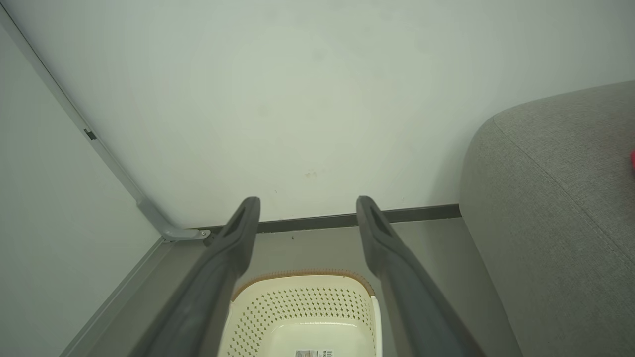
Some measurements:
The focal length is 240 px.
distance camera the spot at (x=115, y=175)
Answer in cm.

80.6 cm

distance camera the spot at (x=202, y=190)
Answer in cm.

82.3 cm

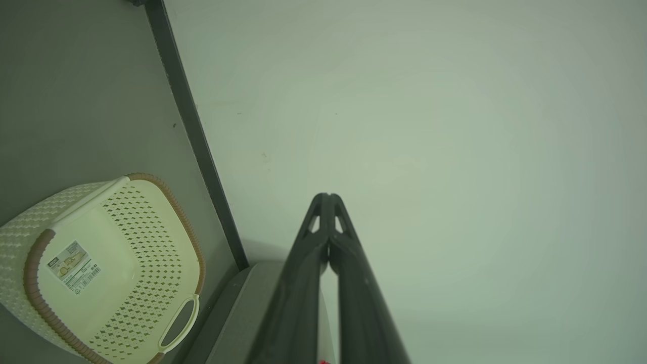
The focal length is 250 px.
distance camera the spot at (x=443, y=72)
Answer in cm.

54.8 cm

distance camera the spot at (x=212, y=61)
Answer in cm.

59.1 cm

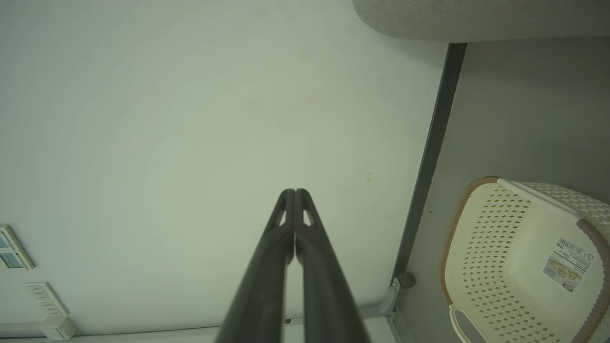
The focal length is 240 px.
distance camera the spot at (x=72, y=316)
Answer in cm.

82.9 cm

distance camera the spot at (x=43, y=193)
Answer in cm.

58.9 cm

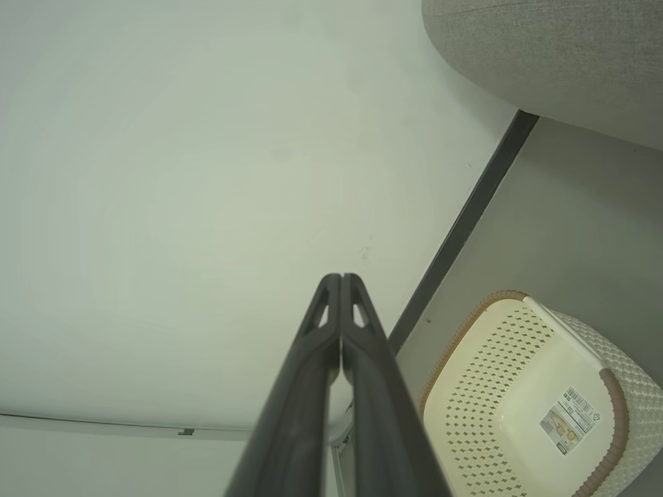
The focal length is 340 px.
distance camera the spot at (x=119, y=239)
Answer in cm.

63.3 cm

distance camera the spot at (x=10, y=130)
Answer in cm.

51.7 cm

